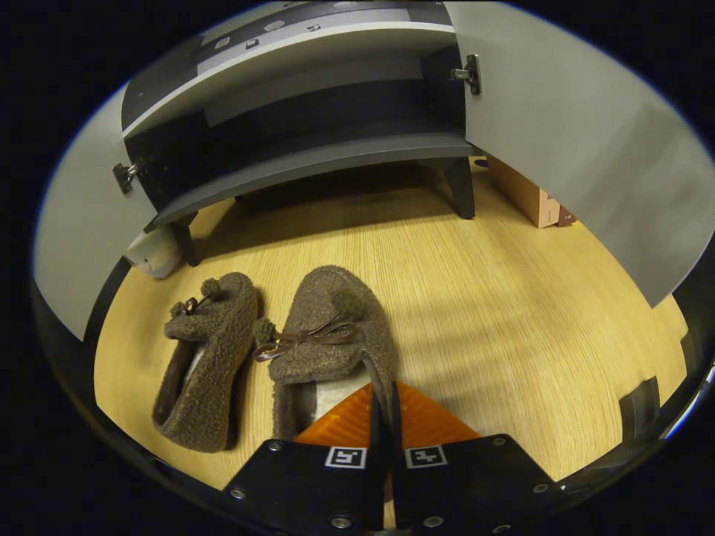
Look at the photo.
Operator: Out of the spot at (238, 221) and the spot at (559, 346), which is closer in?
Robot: spot at (559, 346)
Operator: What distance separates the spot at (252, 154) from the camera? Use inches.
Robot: 14.0
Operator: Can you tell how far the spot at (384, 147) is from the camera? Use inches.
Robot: 9.0
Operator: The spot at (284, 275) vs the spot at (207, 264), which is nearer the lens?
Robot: spot at (284, 275)
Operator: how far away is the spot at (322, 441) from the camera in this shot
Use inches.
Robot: 2.9
